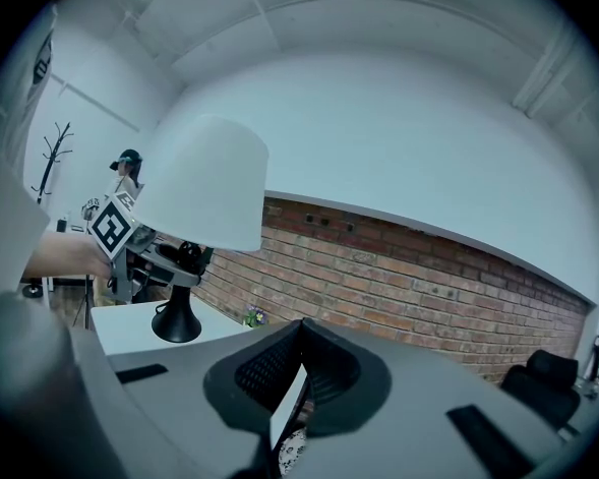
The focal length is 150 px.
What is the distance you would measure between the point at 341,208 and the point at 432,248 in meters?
0.45

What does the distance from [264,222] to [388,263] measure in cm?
62.4

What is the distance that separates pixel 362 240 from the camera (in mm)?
639

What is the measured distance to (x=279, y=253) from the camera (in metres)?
0.74

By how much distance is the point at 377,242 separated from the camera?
61.8 centimetres

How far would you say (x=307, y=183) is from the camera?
602mm

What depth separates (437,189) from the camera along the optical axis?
45.4 centimetres

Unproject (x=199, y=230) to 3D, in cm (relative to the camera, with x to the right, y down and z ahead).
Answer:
(-10.5, -1.0, 14.7)

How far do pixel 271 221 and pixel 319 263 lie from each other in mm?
328

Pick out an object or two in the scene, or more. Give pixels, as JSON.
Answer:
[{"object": "shade", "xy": [198, 185]}]

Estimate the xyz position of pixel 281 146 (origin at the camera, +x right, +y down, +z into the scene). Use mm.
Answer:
(-90, -441, 670)

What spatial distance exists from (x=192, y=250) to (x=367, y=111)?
888mm

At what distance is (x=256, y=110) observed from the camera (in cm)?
77.6

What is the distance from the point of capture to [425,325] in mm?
494

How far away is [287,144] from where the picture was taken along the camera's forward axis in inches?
26.09

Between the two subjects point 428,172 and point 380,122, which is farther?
point 380,122

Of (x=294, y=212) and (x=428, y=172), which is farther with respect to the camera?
(x=294, y=212)

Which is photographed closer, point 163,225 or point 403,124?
point 163,225
